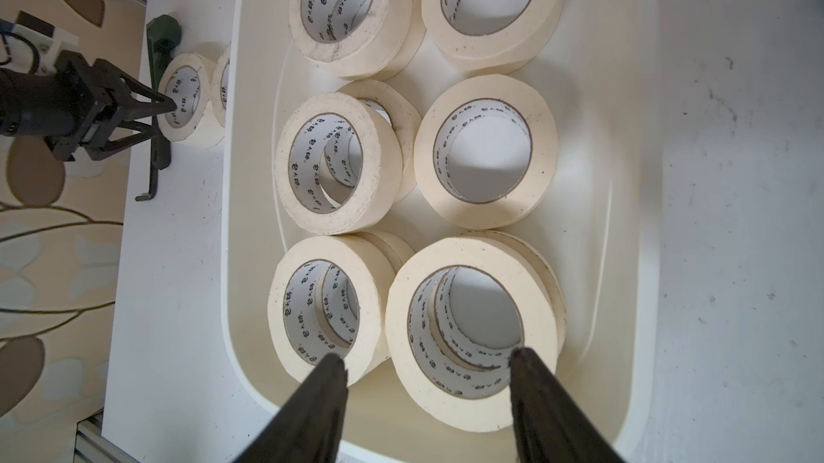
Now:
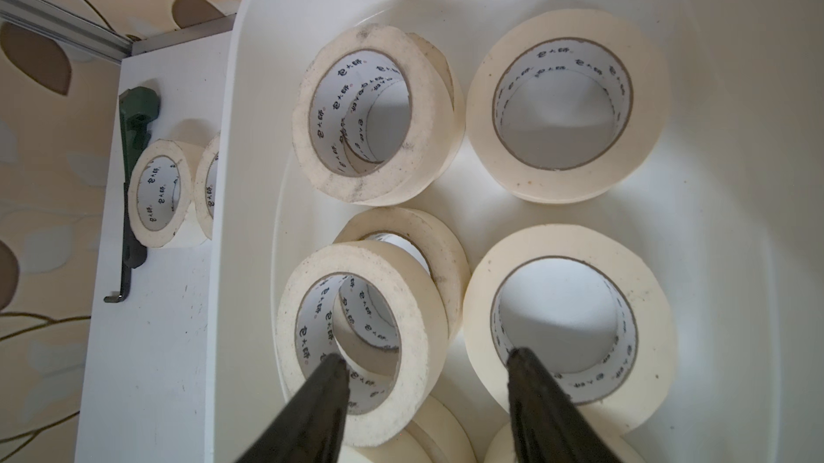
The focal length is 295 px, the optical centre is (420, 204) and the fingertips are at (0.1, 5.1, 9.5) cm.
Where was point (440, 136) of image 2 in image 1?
[397, 9]
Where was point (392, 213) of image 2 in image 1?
[365, 84]
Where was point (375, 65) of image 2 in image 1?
out of view
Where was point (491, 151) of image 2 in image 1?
[439, 28]
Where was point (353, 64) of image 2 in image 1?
out of view
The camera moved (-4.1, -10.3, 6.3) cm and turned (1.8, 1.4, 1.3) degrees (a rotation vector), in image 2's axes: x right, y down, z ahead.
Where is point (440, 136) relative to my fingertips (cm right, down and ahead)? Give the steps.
In image 1: (397, 9)
Lens distortion: small, but non-square pixels can throw off triangulation
Depth: about 18.9 cm
Right of the camera: about 1.3 cm
Down from the camera: about -4.1 cm
Offset = (right, down, depth) - fingertips = (1.3, -4.1, 18.9) - (0.1, 5.1, 9.5) = (1.2, -9.2, 9.4) cm
Between the fingers? no
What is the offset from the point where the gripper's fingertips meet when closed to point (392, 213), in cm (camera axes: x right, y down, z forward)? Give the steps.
In image 1: (365, 84)
Lens distortion: small, but non-square pixels can throw off triangulation
Depth: about 22.0 cm
Right of the camera = (x - centre x) * depth / focal length = (392 - 420) * 22.0 / 295 = -2.1 cm
Down from the camera = (y - centre y) * depth / focal length = (213 - 204) * 22.0 / 295 = 0.7 cm
Offset = (right, down, depth) - fingertips = (-2.1, 0.7, 22.0) - (0.1, 5.1, 9.5) = (-2.2, -4.4, 12.5) cm
Between the fingers? no
